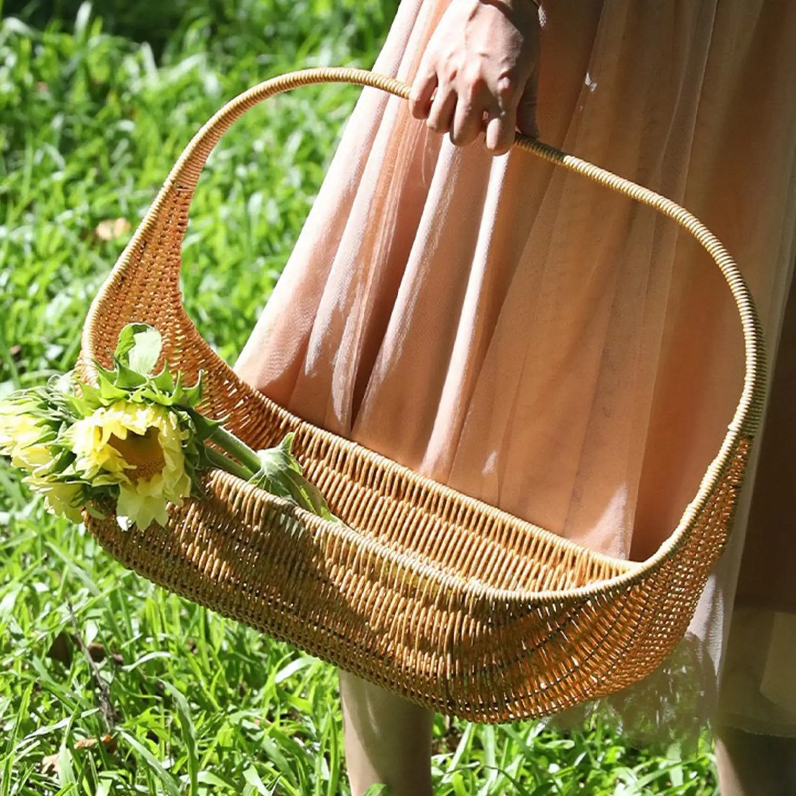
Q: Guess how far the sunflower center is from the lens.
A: 1.48m.
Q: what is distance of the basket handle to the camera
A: 1.41m.
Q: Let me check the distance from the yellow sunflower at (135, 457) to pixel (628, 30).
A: 0.46m.
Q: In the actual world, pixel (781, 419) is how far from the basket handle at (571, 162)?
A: 0.29m.
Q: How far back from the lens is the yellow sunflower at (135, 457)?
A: 1.47m.
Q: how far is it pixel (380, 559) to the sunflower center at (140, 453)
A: 0.19m.
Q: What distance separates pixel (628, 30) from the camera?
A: 1.45m.
